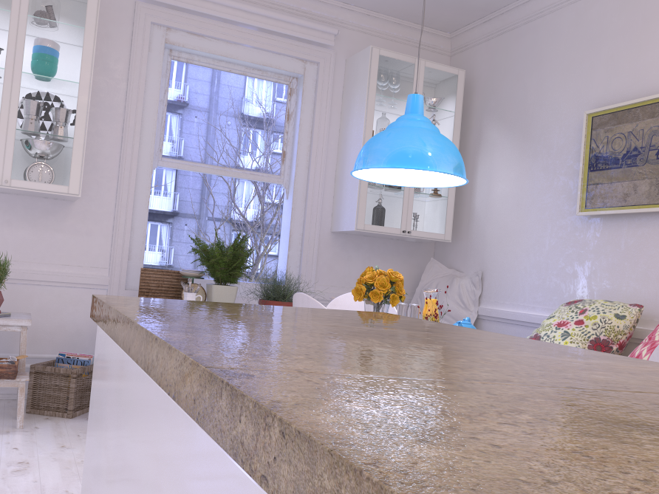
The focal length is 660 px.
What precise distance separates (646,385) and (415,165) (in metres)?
2.32

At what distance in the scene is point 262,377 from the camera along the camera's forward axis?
48 cm

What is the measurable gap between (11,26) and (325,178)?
225 cm

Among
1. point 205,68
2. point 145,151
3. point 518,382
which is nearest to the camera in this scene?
point 518,382

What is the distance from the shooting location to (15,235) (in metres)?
4.01

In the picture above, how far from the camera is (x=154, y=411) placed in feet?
2.13

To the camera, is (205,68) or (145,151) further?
(205,68)

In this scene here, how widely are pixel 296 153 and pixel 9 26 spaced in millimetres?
2010

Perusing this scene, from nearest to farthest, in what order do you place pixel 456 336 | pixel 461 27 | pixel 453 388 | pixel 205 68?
pixel 453 388 < pixel 456 336 < pixel 205 68 < pixel 461 27

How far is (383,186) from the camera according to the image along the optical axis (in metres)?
4.66

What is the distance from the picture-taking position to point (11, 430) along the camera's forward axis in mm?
3266

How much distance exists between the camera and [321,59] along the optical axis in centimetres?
489

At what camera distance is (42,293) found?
4071mm

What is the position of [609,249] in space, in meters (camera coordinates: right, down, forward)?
(1.60, 0.01, 3.75)

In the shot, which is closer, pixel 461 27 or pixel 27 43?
pixel 27 43

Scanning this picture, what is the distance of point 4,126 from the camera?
363cm

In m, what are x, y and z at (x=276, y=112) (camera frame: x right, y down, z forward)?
(-0.39, -1.00, 4.89)

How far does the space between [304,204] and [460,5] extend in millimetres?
1822

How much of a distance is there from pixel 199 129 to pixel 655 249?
3.02 meters

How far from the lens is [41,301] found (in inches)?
160

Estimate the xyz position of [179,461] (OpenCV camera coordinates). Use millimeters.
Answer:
(-125, 179, 545)

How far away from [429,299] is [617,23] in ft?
7.12

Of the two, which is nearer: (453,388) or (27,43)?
(453,388)
